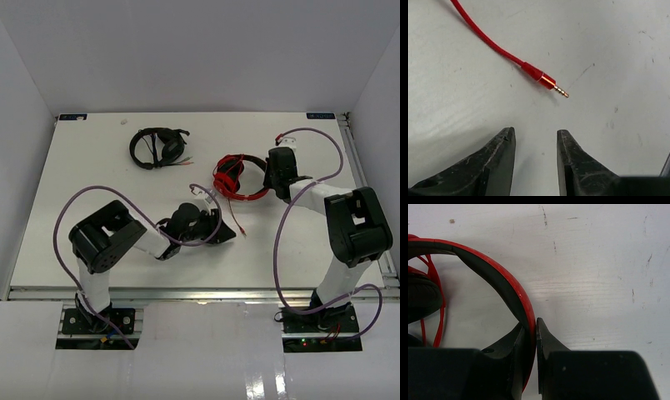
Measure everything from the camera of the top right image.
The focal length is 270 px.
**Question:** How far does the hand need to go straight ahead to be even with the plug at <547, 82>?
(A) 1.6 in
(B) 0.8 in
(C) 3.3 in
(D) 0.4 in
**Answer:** (A) 1.6 in

